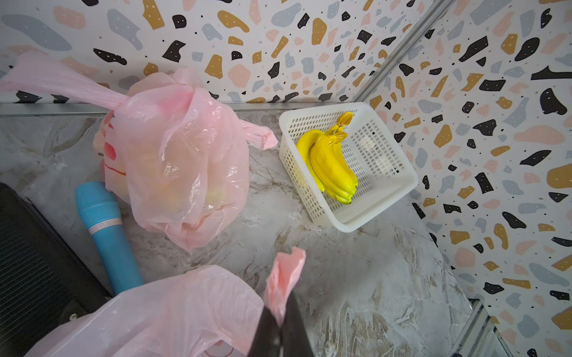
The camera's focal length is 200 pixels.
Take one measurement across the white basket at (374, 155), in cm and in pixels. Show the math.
True span ≈ 26.0 cm
Opposite edges: (309, 108), (376, 215)
Span in the image = sqrt((376 - 309)^2 + (215 - 108)^2) = 126 px
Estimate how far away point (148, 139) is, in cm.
21.9
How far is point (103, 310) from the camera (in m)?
0.17
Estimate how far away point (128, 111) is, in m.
0.21
